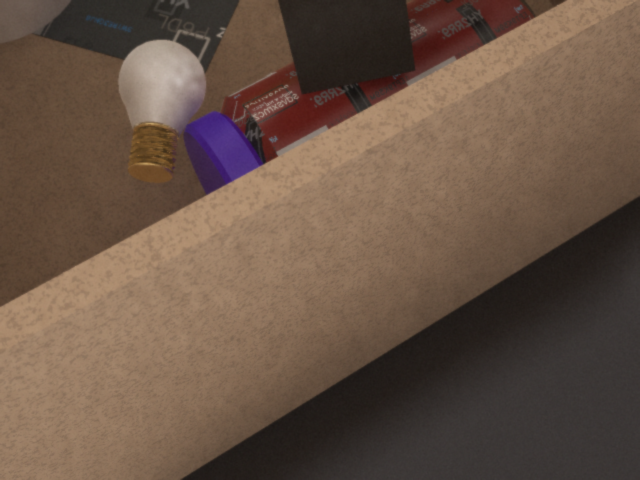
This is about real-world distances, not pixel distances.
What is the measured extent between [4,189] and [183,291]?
21.0 centimetres

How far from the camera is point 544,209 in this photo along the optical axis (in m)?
0.311

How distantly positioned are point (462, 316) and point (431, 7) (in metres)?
0.121

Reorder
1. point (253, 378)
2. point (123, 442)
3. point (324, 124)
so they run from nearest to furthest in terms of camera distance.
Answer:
point (123, 442), point (253, 378), point (324, 124)

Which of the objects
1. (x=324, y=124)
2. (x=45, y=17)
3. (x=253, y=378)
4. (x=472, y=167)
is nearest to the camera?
(x=472, y=167)

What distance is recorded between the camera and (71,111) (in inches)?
15.49

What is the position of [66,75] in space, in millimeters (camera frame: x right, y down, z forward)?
(-114, -74, 402)

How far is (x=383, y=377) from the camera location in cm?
34.5

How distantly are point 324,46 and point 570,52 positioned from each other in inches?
4.41

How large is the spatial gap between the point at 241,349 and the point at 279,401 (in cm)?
7.4

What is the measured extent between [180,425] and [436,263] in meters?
0.096

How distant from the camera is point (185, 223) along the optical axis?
18.4cm

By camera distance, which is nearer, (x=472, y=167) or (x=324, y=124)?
(x=472, y=167)

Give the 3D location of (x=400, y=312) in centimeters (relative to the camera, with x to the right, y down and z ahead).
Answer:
(2.8, 2.5, 31.4)

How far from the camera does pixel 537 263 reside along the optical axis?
14.38 inches

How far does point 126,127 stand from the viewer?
390 millimetres

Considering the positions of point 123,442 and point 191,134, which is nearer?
point 123,442

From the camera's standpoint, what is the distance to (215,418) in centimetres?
29.1

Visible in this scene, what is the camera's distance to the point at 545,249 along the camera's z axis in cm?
36.1

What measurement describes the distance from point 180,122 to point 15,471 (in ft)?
0.471

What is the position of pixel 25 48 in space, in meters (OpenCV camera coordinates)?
(-0.135, -0.087, 0.408)

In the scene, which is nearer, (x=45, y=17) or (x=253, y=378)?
(x=253, y=378)

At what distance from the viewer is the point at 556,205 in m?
0.315
